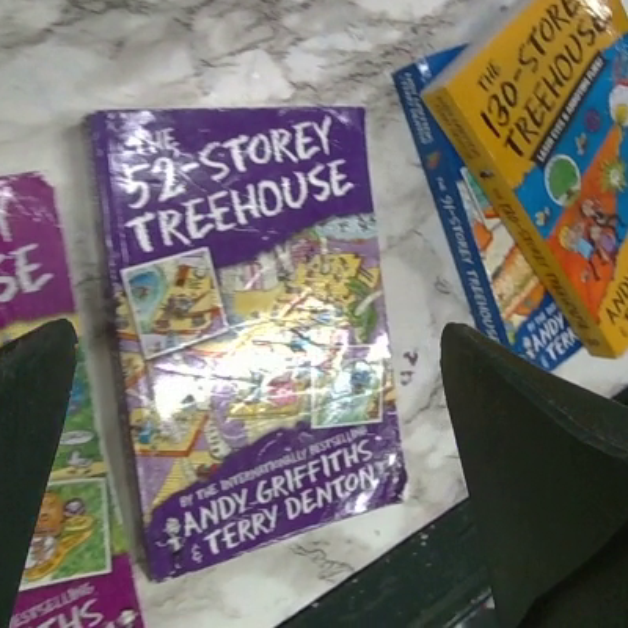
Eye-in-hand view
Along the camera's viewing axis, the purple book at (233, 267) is 27 centimeters out.
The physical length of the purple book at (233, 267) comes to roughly 19 centimeters.
